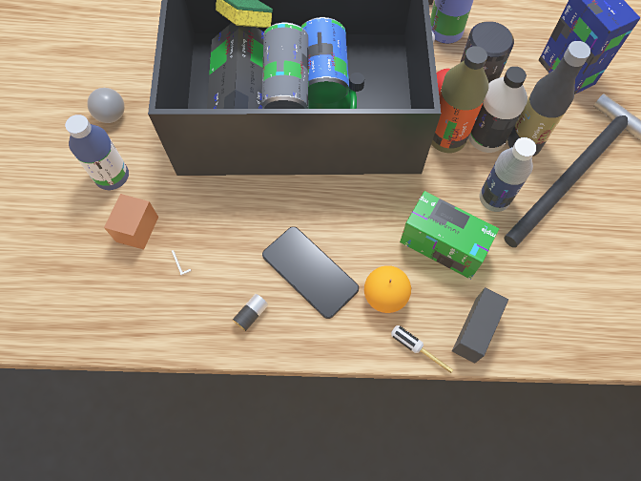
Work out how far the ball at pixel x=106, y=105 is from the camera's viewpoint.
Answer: 94.8 cm.
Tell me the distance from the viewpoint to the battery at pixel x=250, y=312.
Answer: 84.0 cm.
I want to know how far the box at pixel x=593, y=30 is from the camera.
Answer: 89.5 cm.
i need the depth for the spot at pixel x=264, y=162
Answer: 92.0 cm.
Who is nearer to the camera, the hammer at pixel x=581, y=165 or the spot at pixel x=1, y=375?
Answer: The hammer at pixel x=581, y=165.
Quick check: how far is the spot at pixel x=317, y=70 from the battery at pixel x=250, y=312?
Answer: 36.7 cm.
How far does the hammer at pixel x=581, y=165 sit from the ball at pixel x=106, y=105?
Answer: 77.6 cm.
